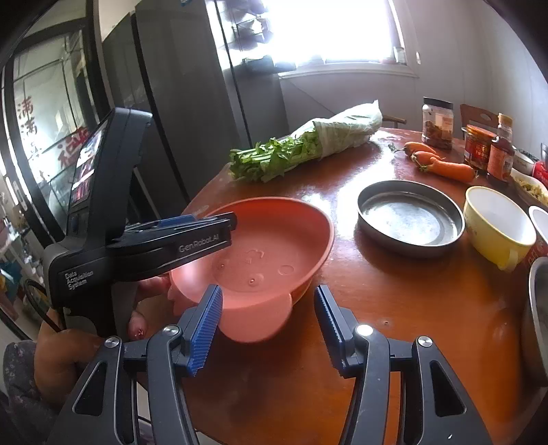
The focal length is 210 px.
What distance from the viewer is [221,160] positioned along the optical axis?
944 mm

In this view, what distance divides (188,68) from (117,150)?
0.934 meters

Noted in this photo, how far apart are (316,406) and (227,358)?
0.241 feet

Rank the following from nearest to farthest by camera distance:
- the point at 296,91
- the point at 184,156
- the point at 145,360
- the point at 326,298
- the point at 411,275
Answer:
the point at 145,360 < the point at 326,298 < the point at 411,275 < the point at 184,156 < the point at 296,91

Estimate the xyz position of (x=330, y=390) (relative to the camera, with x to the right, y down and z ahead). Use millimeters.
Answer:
(39, 101, 106)

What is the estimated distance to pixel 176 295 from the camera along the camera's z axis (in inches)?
5.78

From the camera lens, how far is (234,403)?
0.108m

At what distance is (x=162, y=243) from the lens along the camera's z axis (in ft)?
0.333

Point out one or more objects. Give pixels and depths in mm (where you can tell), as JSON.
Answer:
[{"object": "yellow bowl", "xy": [498, 225]}, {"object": "round metal plate", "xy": [409, 217], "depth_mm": 218}]

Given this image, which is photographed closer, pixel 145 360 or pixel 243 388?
pixel 145 360

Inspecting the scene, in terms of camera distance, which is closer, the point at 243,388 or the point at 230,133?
the point at 243,388

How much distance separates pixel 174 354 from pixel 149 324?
0.137 meters

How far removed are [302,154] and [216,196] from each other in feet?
0.547

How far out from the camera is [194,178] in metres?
1.087

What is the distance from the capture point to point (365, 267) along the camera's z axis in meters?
0.180

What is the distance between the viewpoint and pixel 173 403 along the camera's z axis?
0.040m

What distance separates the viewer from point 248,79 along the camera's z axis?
2.680 ft

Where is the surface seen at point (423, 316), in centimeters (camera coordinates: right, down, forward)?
(12.1, 6.5, 12.6)
